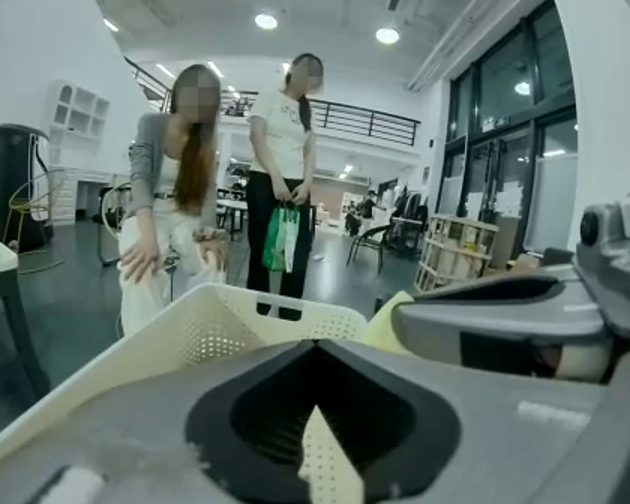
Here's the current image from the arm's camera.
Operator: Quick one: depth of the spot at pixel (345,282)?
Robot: Maybe 8.0 ft.
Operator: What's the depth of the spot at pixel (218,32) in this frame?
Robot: It's roughly 12.2 ft from the lens.
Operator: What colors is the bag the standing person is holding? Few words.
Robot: Green and white
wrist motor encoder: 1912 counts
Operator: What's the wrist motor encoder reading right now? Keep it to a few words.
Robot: 1912 counts
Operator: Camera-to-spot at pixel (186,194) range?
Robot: The spot at pixel (186,194) sits about 2.8 ft away.
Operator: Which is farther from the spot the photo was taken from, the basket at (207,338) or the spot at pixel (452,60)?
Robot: Farther: the spot at pixel (452,60)
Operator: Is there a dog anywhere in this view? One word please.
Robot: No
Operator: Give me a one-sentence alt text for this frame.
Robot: A robot camera looks past a perforated basket at two people in a large indoor workspace with tall windows.
